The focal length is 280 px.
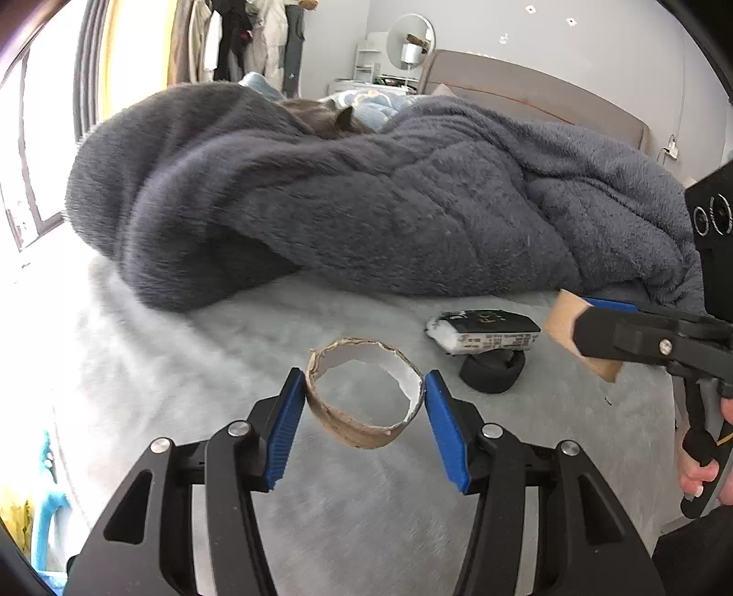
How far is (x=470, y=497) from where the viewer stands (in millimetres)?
111

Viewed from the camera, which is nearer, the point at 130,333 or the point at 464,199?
the point at 130,333

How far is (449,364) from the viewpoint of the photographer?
0.610 ft

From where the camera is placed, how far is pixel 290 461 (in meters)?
0.12

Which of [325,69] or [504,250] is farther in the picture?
[325,69]

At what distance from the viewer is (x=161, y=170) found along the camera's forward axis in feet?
0.46

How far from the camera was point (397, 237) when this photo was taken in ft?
0.65

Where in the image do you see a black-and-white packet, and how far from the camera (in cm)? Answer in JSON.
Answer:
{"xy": [484, 329], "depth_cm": 16.8}

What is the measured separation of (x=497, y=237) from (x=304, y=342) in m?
0.18

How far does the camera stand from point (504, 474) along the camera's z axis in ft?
0.19

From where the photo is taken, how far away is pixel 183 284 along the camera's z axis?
0.535ft

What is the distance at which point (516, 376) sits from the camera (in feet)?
0.55

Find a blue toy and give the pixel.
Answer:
[46, 504]

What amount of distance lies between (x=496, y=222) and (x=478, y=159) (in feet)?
0.29

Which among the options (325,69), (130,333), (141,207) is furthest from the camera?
(325,69)

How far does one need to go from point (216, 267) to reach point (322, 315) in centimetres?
8.6

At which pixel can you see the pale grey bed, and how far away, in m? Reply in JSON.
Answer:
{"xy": [183, 367], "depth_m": 0.145}

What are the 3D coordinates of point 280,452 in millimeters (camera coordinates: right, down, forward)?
(-26, 46, 76)

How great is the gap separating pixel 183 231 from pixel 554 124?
1.465ft

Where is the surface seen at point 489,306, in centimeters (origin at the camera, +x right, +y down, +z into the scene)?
(11.5, 0.3, 24.4)

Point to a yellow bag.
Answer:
[14, 514]

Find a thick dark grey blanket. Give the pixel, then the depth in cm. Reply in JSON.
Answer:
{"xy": [367, 206], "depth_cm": 18.6}
